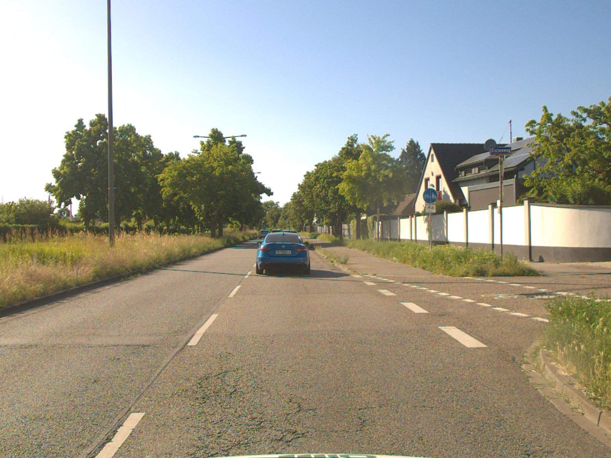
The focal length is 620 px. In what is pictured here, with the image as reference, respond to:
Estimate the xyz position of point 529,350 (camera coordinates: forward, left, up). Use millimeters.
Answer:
(7496, -2703, -1398)

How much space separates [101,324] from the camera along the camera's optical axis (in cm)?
981

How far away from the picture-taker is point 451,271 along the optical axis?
61.9 feet

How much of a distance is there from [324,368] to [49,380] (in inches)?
110

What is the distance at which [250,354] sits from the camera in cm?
738

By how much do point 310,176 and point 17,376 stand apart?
65.0 meters

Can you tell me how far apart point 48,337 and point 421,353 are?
507 centimetres

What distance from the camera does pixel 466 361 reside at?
22.8 ft

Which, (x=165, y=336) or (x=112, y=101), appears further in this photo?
(x=112, y=101)

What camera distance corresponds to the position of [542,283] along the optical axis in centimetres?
1463

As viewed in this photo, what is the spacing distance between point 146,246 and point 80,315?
1896 centimetres

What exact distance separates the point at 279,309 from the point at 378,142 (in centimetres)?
2822

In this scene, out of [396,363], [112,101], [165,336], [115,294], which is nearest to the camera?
[396,363]

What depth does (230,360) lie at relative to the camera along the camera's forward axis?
7104 millimetres

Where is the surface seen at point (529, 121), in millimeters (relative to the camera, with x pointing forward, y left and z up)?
(22884, -8245, 3801)

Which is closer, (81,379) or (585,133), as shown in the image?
(81,379)

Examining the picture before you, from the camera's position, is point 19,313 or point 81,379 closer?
point 81,379

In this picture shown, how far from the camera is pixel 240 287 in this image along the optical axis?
53.6 feet

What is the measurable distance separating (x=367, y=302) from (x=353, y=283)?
4.94 metres

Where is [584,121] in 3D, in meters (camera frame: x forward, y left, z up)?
(19.68, -8.85, 3.26)

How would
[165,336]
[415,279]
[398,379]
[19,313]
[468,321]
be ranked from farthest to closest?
[415,279], [19,313], [468,321], [165,336], [398,379]

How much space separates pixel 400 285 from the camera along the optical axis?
16.2m

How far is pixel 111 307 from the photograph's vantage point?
12122mm
